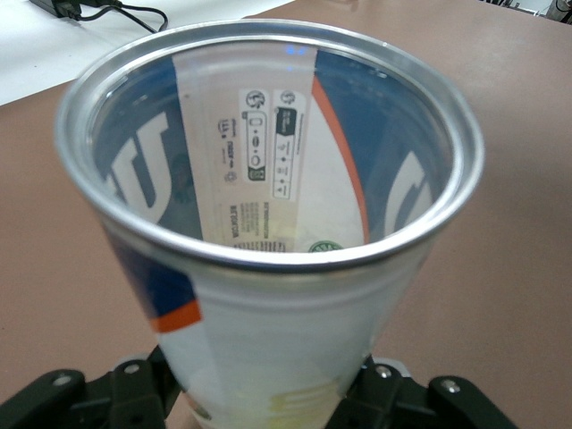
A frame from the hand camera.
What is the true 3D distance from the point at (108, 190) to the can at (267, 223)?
Approx. 9 cm.
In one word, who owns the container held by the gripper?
Unknown
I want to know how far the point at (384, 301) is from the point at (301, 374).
Approx. 3 cm.
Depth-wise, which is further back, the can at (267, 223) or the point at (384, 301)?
The can at (267, 223).
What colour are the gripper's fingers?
The gripper's fingers are black.
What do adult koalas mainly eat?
Eucalyptus leaves
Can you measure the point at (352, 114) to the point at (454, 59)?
Approx. 61 cm.
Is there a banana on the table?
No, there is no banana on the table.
